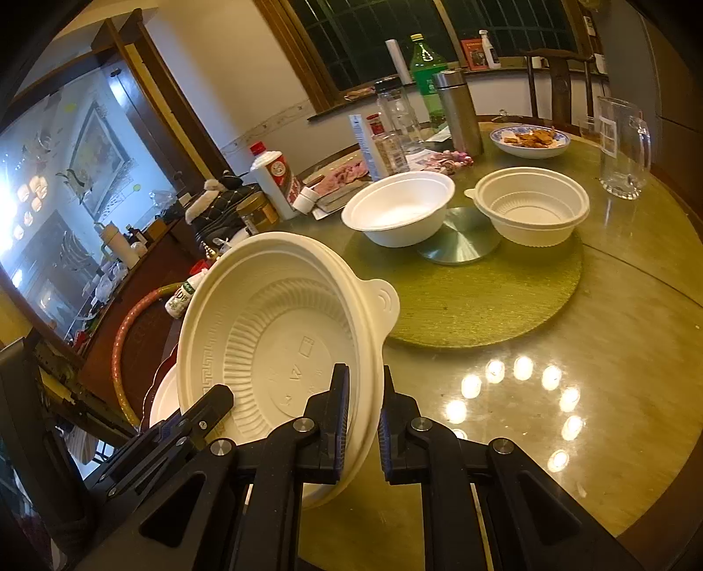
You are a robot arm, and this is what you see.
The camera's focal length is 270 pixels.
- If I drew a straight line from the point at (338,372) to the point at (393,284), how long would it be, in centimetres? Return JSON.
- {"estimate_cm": 22}
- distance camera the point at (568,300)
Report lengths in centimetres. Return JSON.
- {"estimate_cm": 23}
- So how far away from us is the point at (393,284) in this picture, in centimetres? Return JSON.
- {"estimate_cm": 32}
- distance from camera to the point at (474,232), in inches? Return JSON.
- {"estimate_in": 13}
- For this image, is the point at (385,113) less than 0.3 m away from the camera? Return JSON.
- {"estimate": false}
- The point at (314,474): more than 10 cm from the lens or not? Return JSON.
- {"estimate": false}
